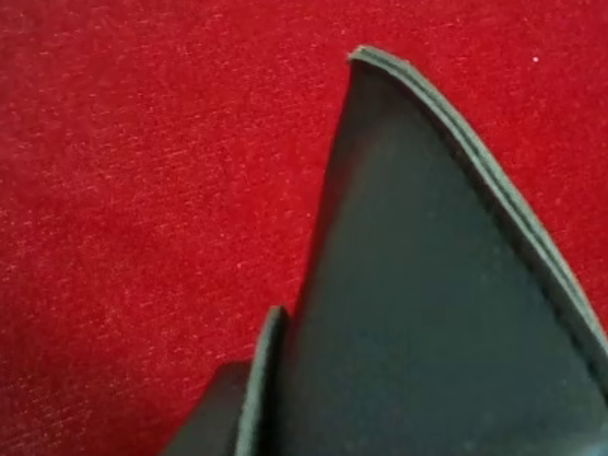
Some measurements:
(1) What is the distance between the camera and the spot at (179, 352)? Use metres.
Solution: about 0.253 metres
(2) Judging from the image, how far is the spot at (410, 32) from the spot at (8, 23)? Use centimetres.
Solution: about 12.5 centimetres
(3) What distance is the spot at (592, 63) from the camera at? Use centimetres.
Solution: about 32.4 centimetres
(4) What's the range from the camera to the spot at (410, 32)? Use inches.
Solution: about 11.8 inches
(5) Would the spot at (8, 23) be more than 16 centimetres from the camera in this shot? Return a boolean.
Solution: true
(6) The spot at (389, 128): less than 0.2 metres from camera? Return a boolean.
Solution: true
